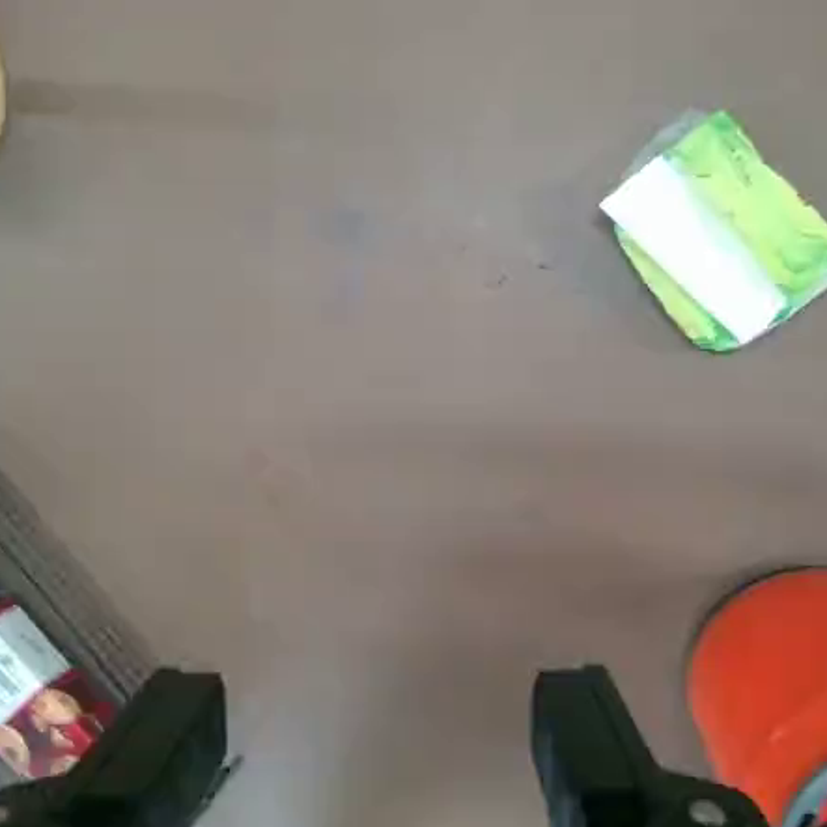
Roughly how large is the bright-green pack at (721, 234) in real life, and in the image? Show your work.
Actual size ≈ 14.5 cm
Endpoints: (652, 142), (785, 319)
Apparent size = √((785 - 652)² + (319 - 142)²) = 221 px
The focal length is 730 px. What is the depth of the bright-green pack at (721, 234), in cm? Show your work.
Distance from the camera = focal length × actual size / apparent size = 730 × 14.5 / 221 = 47.9 cm
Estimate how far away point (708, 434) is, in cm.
53.6
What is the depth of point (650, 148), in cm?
48.1
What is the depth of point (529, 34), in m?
0.504
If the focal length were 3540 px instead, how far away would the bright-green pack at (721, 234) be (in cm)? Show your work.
Distance from the camera = focal length × actual size / apparent size = 3540 × 14.5 / 221 = 232.3 cm
